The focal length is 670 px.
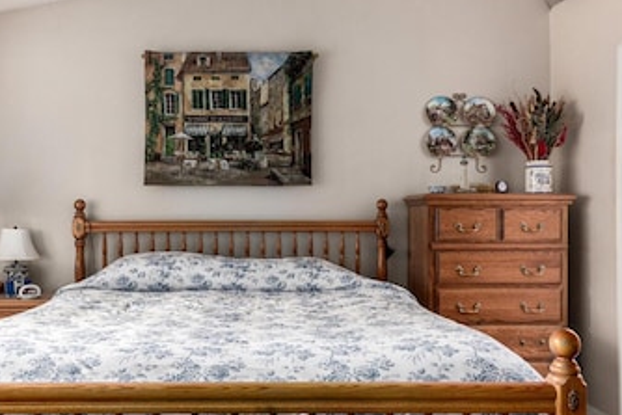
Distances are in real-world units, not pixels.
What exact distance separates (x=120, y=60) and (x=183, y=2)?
0.55 meters

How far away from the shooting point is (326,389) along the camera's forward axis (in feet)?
5.15

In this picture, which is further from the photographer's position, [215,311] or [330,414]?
[215,311]

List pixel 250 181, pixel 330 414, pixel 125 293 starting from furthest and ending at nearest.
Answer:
pixel 250 181
pixel 125 293
pixel 330 414

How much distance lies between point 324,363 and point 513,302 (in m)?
2.21

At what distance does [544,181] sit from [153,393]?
320 centimetres

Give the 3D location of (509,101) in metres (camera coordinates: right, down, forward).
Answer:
(1.28, -0.69, 4.47)

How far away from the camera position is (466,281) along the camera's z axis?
3.87 meters

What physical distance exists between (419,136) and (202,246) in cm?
157

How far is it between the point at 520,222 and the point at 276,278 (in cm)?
144

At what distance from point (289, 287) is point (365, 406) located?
209cm

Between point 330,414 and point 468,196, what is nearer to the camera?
point 330,414

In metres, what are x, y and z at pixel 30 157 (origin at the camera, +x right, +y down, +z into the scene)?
(-1.80, -0.32, 4.13)

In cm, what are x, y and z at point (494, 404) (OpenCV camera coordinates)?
(43, 47, 164)

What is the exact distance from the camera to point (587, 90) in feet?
13.6

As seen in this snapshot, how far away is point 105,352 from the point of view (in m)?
2.00

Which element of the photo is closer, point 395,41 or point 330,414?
point 330,414

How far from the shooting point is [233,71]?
13.8ft

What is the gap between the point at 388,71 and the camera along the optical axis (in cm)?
437

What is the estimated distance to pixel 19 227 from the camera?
410 centimetres

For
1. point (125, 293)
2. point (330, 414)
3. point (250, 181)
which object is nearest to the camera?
point (330, 414)

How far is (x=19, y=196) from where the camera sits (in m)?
4.14

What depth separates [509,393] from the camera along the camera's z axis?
64.8 inches
